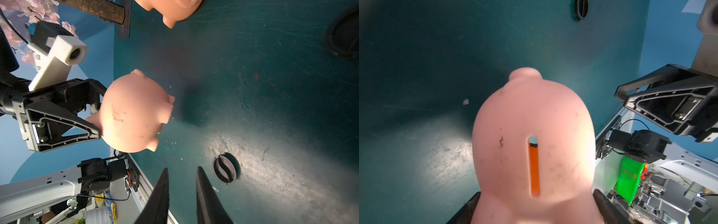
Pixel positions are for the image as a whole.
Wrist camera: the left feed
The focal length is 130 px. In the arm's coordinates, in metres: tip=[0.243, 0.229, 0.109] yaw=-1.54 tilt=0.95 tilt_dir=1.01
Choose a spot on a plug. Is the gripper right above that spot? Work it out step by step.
Plug: pixel (225, 168)
Going straight down, the gripper lands at: (240, 147)
Error right in the picture ≈ -0.020 m
Error up in the picture ≈ -0.031 m
Picture right, in the arm's axes = (cos(yaw), sin(yaw)) = (cos(-1.54), sin(-1.54)) = (0.031, -1.000)
Picture up, in the arm's axes = (-sin(yaw), cos(yaw)) = (1.000, 0.031)
Move = error right · picture right + error up · picture up = -0.020 · (0.031, -1.000) + (-0.031) · (1.000, 0.031) = (-0.032, 0.019) m
Goal = tip + move = (0.243, 0.229) + (-0.032, 0.019) = (0.211, 0.248) m
Length of the move = √((-0.032)² + 0.019²) = 0.037 m
Lined up (within 0.02 m)? 0.037 ≥ 0.02, so no
